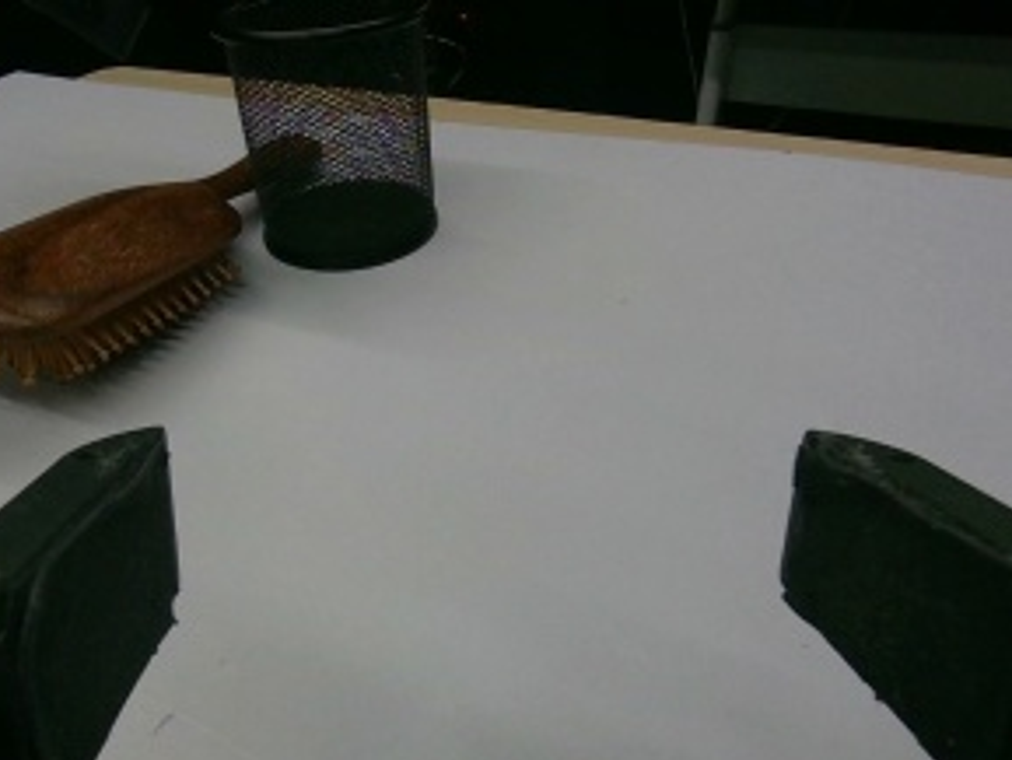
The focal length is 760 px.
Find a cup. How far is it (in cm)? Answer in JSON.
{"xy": [323, 54], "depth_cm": 27.6}
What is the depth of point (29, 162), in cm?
46.6
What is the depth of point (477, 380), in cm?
26.9
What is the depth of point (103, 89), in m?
0.572
